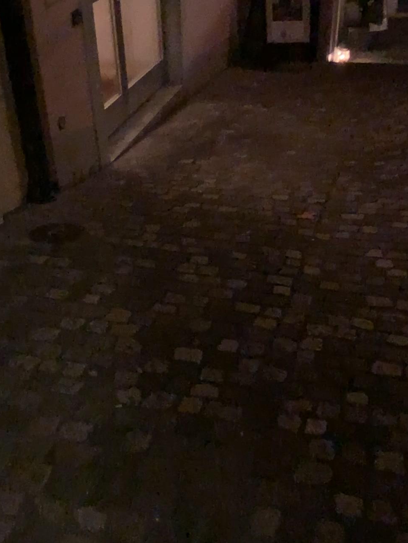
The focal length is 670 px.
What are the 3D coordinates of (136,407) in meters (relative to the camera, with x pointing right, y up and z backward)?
(-0.20, -0.41, -1.98)

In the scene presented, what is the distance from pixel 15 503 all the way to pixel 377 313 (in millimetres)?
1548

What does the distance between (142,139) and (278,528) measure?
3898 millimetres

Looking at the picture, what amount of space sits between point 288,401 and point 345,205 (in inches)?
78.6

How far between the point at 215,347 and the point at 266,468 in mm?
628

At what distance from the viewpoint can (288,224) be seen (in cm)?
350

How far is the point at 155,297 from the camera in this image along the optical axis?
8.76 feet

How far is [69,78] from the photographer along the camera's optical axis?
12.4 feet

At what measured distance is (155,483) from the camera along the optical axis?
169 centimetres

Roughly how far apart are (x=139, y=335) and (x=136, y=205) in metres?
1.45

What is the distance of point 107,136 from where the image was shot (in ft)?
14.8

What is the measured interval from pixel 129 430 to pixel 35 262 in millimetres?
1282

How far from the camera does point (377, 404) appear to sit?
2.04 metres

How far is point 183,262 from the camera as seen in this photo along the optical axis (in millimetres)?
3006

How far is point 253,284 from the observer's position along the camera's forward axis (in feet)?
9.23

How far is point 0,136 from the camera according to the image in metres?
3.33

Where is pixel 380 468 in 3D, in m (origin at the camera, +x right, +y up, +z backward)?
(0.48, -0.53, -1.77)

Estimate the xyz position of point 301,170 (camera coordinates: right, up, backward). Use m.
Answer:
(0.64, 0.67, -4.42)
